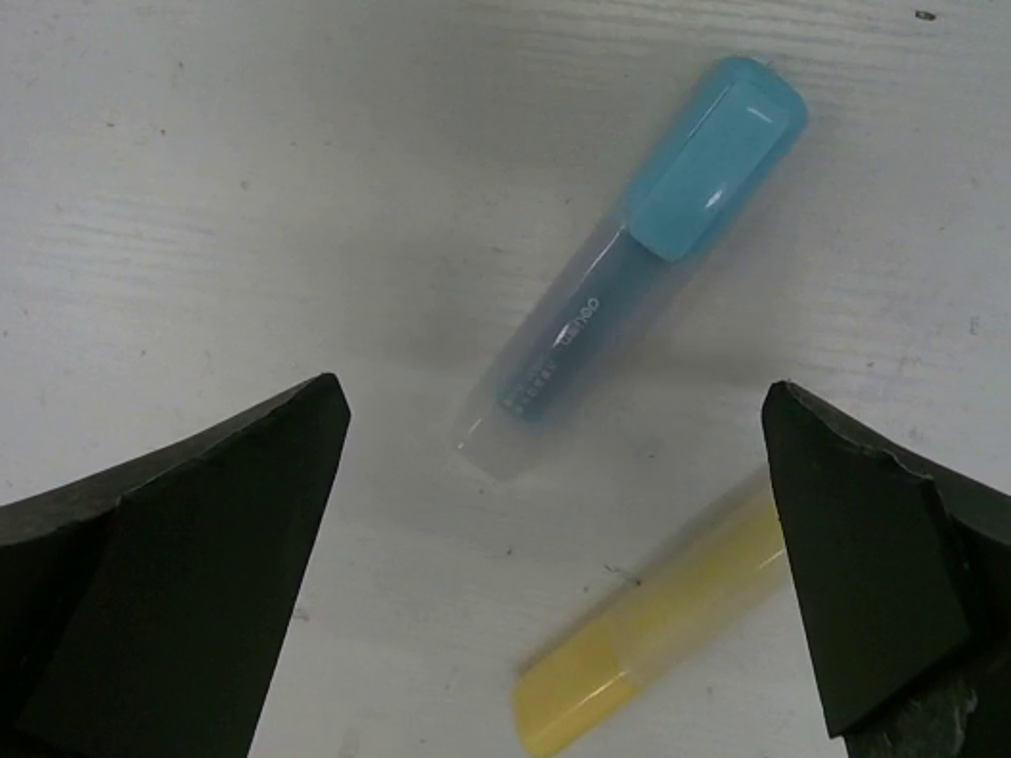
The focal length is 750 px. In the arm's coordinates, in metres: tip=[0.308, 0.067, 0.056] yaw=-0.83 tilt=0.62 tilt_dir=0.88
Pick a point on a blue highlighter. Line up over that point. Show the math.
Blue highlighter: at (743, 117)
Where the gripper would land: (572, 348)
Gap right in the picture: about 0.036 m
Gap up in the picture: about 0.055 m
Picture right, in the arm's axes = (cos(yaw), sin(yaw)) = (cos(-0.83), sin(-0.83)) = (0.675, -0.738)
Picture up, in the arm's axes = (-sin(yaw), cos(yaw)) = (0.738, 0.675)
Move = gap right * picture right + gap up * picture up = 0.036 * (0.675, -0.738) + 0.055 * (0.738, 0.675) = (0.065, 0.011) m
New position = tip + move = (0.308, 0.067) + (0.065, 0.011) = (0.373, 0.078) m
Length of the move = sqrt(0.065^2 + 0.011^2) = 0.066 m
Lined up already (within 0.02 m)? 0.066 >= 0.02, so no
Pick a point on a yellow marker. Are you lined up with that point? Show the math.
Yellow marker: at (730, 567)
Where the gripper would land: (572, 348)
Gap right in the picture: about 0.041 m
Gap up in the picture: about -0.056 m
Picture right, in the arm's axes = (cos(yaw), sin(yaw)) = (cos(-0.83), sin(-0.83)) = (0.675, -0.738)
Picture up, in the arm's axes = (-sin(yaw), cos(yaw)) = (0.738, 0.675)
Move = gap right * picture right + gap up * picture up = 0.041 * (0.675, -0.738) + (-0.056) * (0.738, 0.675) = (-0.014, -0.068) m
New position = tip + move = (0.308, 0.067) + (-0.014, -0.068) = (0.294, -0.001) m
Length of the move = sqrt((-0.014)^2 + (-0.068)^2) = 0.069 m
Lined up (within 0.02 m)? 0.069 >= 0.02, so no
